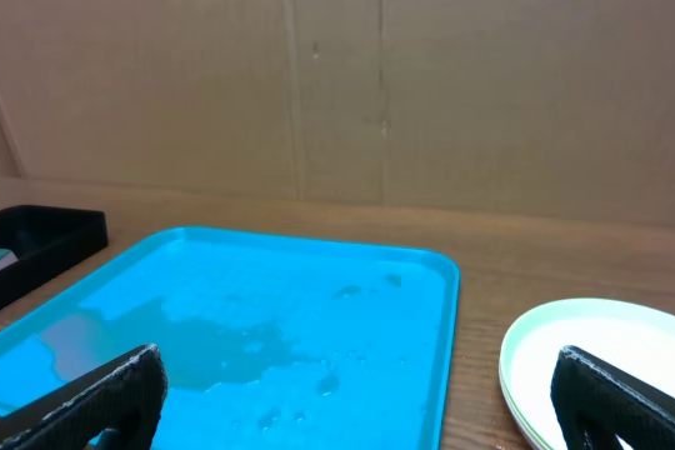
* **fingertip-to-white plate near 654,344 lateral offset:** Right: 24.3 cm
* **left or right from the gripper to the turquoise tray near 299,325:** Left
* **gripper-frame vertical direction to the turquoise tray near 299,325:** Down
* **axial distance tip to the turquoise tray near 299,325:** 24.4 cm
